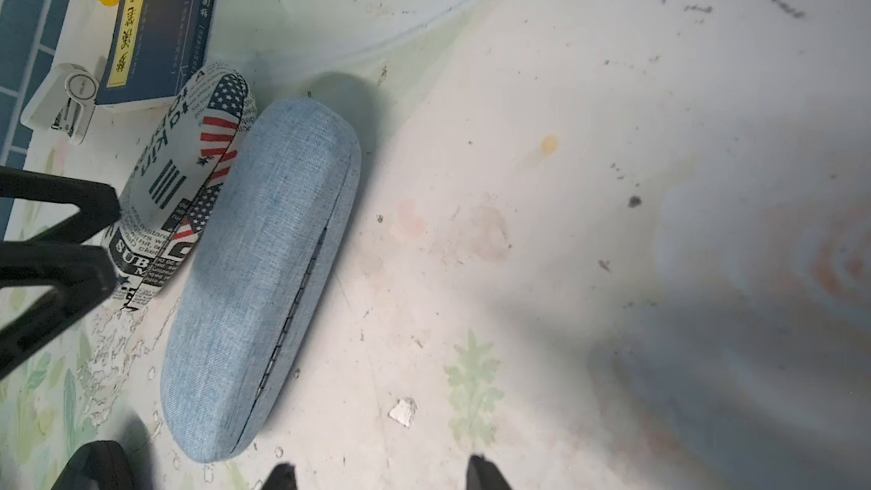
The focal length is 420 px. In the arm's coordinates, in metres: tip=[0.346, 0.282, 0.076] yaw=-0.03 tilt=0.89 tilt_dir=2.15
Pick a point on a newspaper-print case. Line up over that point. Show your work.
Newspaper-print case: pixel (184, 187)
Spot straight below the gripper: (490, 431)
Gap right in the picture ≈ -0.138 m
Gap up in the picture ≈ 0.097 m
Picture right, in the arm's axes = (cos(yaw), sin(yaw)) = (cos(-0.03), sin(-0.03)) = (1.000, -0.030)
Picture up, in the arm's axes = (-sin(yaw), cos(yaw)) = (0.030, 1.000)
Move = gap right × picture right + gap up × picture up = -0.138 × (1.000, -0.030) + 0.097 × (0.030, 1.000) = (-0.135, 0.101) m
New position = tip + move = (0.346, 0.282) + (-0.135, 0.101) = (0.211, 0.383) m
Distance to move = √((-0.135)² + 0.101²) = 0.169 m
Lined up before moving (within 0.02 m)? 0.169 ≥ 0.02, so no
